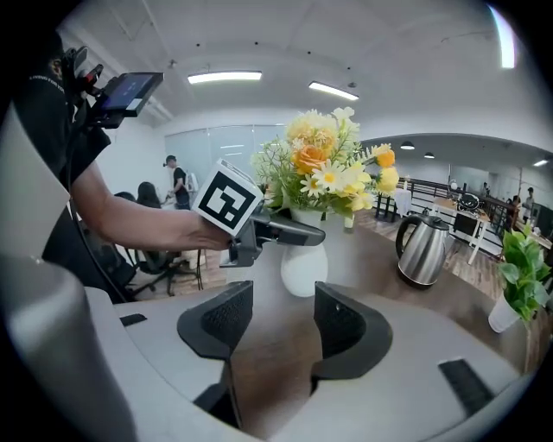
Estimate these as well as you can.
closest to cam between pixel x=273, y=265 and the white vase at x=303, y=268?
The white vase at x=303, y=268.
Nearer to camera: pixel x=181, y=127, or pixel x=253, y=237?
Pixel x=253, y=237.
Which has the larger distance to the camera, pixel x=314, y=240 or pixel x=282, y=124?
Pixel x=282, y=124.
i need the depth for pixel x=253, y=111
Answer in centimeters. A rough figure will do. Don't use digits.
Two hundred fifty-seven centimetres.
Compute the depth of pixel x=263, y=110 in camera coordinates. Answer in centimeters. A rough figure will do. Don't use digits.
Two hundred sixty-two centimetres.
